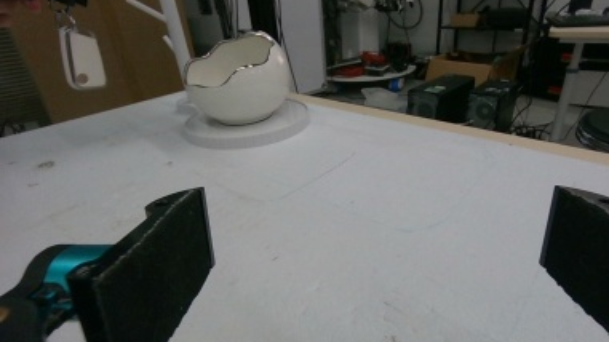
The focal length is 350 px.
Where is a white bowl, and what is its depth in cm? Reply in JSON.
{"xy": [235, 79], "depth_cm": 39.3}
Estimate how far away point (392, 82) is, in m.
2.891
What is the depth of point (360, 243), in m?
0.251
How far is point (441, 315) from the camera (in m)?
0.193
